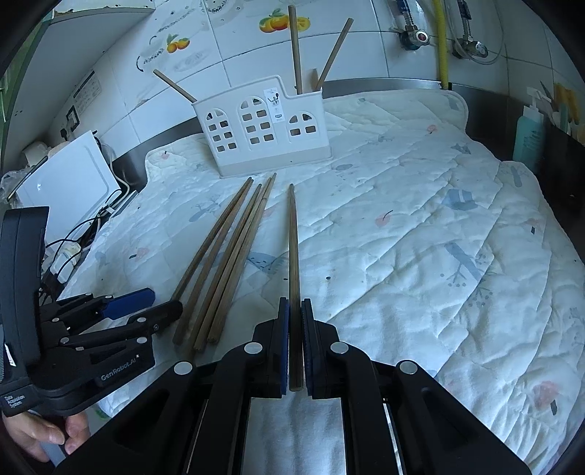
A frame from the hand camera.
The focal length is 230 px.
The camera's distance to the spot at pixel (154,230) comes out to 29.1 cm.
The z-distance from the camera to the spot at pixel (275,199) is 26.1 cm.
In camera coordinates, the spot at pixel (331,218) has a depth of 21.1 cm.
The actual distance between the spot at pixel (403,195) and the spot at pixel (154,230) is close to 33.4 cm.
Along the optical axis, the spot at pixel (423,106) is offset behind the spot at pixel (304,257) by 13.5 cm.
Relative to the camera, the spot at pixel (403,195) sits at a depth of 21.1 cm.
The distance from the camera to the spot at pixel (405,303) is 13.0 cm.
